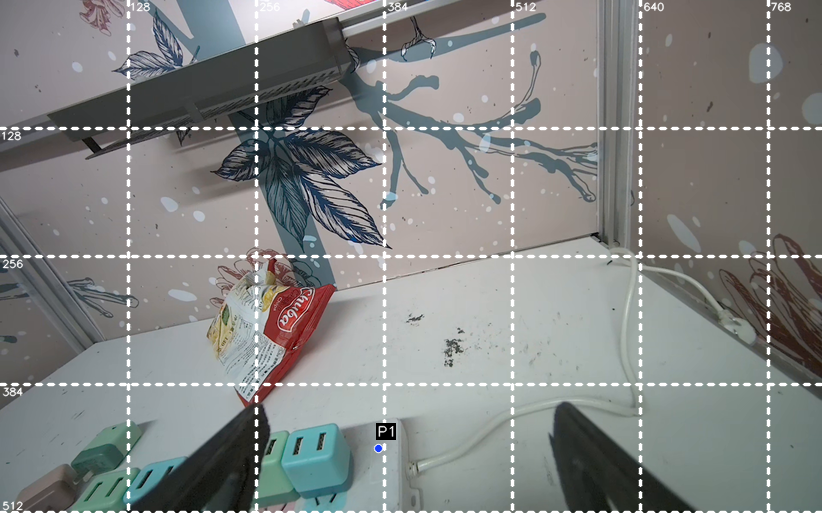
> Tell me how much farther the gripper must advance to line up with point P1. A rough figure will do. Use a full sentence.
Ignoring sideways offset, point P1 is ahead of the fingertips along the approach axis by 9 centimeters.
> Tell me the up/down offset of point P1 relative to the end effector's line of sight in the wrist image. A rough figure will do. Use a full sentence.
In the tool frame, the up-or-down offset from the tool line to point P1 is 16 centimeters down.
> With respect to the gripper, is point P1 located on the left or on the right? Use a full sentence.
For alignment with point P1, the direction of travel is left.
